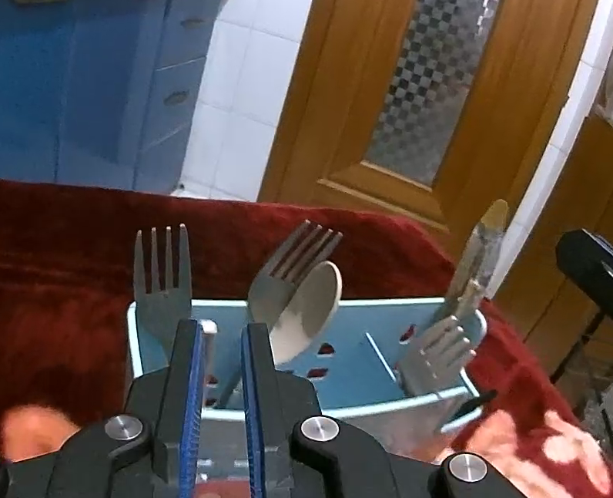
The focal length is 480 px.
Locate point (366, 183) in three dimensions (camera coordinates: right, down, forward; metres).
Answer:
(0.207, -0.216, 1.593)

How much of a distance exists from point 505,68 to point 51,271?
1.423 m

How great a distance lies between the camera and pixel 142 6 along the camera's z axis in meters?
0.916

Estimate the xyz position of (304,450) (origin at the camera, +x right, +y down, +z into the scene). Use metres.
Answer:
(0.001, 0.035, 0.079)

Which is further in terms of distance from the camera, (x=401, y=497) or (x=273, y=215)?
(x=273, y=215)

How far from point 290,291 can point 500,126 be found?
142.8 centimetres

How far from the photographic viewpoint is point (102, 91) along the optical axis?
925 mm

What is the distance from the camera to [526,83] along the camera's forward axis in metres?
1.334

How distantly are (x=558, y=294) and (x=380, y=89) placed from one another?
0.819 m

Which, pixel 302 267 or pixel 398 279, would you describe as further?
pixel 398 279

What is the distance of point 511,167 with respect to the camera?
4.811ft

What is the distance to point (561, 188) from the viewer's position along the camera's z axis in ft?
4.235

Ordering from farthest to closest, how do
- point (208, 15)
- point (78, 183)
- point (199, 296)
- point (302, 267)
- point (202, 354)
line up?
point (208, 15)
point (78, 183)
point (199, 296)
point (302, 267)
point (202, 354)

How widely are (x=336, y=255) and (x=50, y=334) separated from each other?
0.283 m

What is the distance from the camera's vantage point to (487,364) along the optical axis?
1.292 feet

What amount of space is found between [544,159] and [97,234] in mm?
1460

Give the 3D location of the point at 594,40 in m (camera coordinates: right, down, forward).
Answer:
(0.956, -0.623, 1.214)

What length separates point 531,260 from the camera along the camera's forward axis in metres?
1.365

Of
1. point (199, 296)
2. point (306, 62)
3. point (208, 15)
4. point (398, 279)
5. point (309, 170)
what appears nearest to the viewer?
point (199, 296)

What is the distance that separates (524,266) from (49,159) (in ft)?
4.425

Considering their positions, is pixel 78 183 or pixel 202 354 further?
pixel 78 183

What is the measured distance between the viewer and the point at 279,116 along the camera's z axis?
1.539 meters

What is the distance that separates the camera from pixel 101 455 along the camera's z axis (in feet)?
0.229
